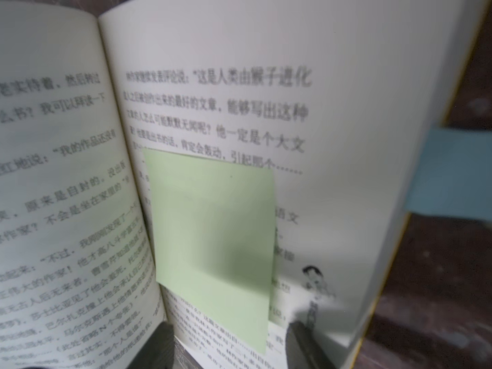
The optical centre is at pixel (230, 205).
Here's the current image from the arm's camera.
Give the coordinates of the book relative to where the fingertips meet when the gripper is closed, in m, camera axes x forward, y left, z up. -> [-0.036, -0.020, 0.077]
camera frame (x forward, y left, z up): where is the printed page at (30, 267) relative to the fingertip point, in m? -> [0.005, 0.087, 0.024]
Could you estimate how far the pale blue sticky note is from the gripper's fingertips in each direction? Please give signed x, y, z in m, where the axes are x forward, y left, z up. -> [-0.044, -0.057, 0.056]
